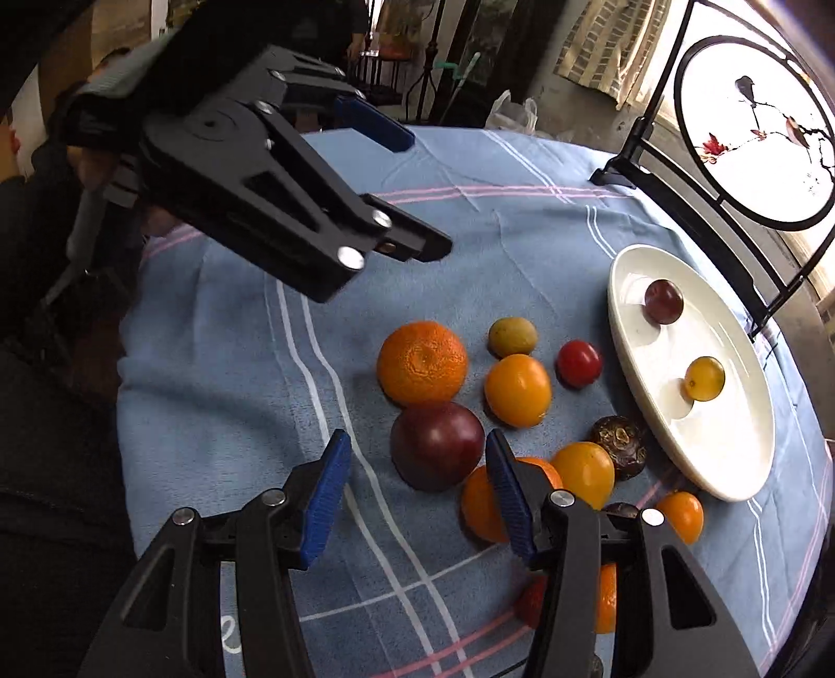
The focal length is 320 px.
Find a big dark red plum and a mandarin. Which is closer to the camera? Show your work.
Big dark red plum: pixel (436, 444), depth: about 12.3 cm
Mandarin: pixel (421, 363), depth: about 14.7 cm
Comparison: 12.3 < 14.7
Closer: big dark red plum
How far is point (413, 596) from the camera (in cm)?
11.3
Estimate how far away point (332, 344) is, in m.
0.175
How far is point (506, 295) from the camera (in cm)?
21.9
